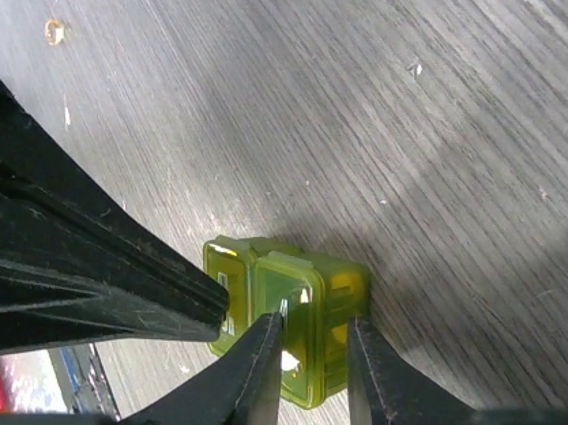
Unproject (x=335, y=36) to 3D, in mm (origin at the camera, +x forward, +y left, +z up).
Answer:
(156, -15, 50)

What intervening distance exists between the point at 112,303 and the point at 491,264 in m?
0.100

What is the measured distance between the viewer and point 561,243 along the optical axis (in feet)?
0.352

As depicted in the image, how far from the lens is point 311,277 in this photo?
5.46 inches

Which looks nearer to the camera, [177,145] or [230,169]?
[230,169]

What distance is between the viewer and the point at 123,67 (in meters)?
0.278

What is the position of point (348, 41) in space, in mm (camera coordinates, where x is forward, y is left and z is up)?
(152, -18, 47)

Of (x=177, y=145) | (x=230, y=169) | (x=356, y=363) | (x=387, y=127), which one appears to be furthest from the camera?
(x=177, y=145)

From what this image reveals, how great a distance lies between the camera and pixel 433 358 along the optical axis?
13.7cm

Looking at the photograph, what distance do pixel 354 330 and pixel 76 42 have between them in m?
0.273

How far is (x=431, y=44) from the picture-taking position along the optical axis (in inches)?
5.13

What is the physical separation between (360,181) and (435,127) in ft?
0.097

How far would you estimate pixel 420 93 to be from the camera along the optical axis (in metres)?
0.134

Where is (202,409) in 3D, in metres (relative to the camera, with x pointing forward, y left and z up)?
(0.080, 0.012, -0.030)

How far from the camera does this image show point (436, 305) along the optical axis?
0.442 feet

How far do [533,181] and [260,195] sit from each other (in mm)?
102

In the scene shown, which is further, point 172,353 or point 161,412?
point 172,353

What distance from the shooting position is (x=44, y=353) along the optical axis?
473 mm

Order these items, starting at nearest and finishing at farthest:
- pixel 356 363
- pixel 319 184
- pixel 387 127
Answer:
pixel 356 363 < pixel 387 127 < pixel 319 184

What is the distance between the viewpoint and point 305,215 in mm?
174

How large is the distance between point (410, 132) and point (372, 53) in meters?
0.025

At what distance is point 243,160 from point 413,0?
8.8cm

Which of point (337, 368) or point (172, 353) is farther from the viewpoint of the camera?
point (172, 353)
